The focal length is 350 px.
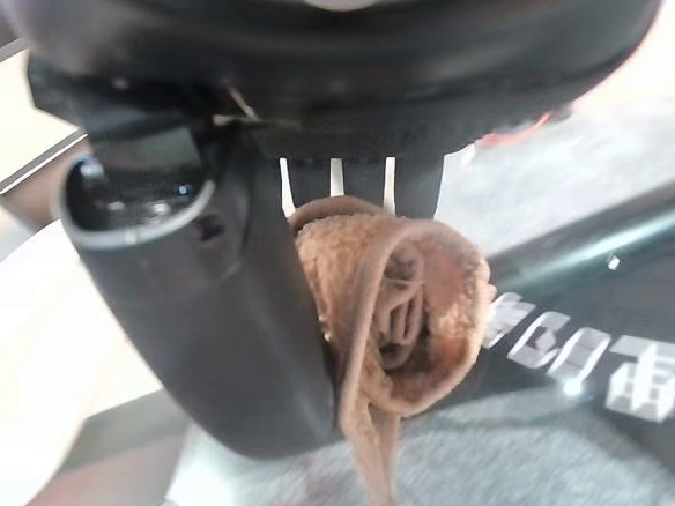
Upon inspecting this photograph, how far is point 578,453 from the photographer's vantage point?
117mm

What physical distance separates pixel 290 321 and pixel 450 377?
57mm

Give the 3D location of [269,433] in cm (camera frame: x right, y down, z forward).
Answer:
(-1.5, 4.0, 7.6)

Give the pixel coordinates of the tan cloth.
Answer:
(405,307)

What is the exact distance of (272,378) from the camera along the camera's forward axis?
67mm

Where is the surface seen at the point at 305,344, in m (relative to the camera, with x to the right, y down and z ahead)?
(-0.006, 0.019, 0.070)

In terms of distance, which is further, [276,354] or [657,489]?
[657,489]

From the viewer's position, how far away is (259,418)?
0.239 ft

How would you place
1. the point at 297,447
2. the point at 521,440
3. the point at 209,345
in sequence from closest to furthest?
the point at 209,345 < the point at 297,447 < the point at 521,440

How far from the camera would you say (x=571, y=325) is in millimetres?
140

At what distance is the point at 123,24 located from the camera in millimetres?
41

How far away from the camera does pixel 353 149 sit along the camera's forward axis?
0.224ft

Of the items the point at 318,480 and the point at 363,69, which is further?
the point at 318,480

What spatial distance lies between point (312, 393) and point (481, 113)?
0.203 feet

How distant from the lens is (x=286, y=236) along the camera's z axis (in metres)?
0.063

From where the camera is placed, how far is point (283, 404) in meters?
0.072

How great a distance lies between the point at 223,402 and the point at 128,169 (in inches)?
1.84
